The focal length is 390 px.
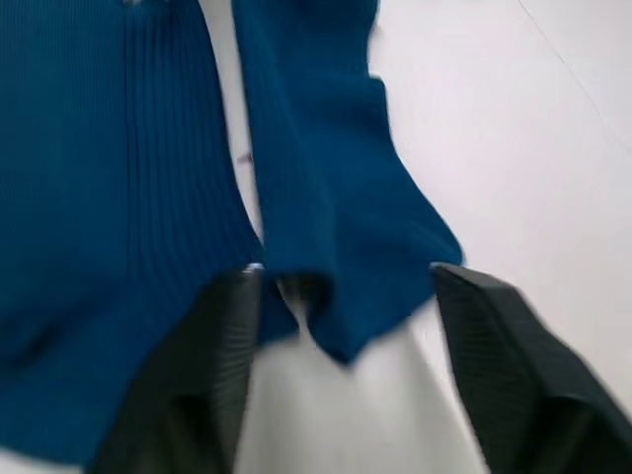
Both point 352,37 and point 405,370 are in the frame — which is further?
point 352,37

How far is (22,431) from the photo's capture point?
97 mm

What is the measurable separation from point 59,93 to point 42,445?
0.113m

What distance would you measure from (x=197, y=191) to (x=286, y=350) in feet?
0.206

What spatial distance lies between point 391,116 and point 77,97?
0.129 m

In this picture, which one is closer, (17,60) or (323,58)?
(17,60)

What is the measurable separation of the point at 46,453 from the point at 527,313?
0.386ft

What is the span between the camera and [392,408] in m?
0.126

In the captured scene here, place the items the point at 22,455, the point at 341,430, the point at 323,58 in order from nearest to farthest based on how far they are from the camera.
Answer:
the point at 22,455
the point at 341,430
the point at 323,58

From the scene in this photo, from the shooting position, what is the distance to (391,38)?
8.03 inches

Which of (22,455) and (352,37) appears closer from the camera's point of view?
(22,455)

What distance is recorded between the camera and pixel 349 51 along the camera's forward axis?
0.186 m

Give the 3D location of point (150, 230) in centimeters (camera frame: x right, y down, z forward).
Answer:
(-5.3, -0.1, 12.5)

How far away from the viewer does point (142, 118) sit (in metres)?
0.142

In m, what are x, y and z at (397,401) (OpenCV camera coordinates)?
(0.027, 0.055, 0.127)

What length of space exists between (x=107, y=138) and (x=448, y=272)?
121 mm

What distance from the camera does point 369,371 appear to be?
0.420 ft

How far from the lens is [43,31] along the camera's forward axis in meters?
0.144

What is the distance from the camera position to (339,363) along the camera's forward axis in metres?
0.127

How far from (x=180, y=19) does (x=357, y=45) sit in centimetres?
8.3

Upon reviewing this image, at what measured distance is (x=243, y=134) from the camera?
0.506 ft

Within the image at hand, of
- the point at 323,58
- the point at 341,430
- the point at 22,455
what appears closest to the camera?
the point at 22,455

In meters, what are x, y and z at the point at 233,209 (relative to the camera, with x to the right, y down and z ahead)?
(-0.029, -0.009, 0.136)
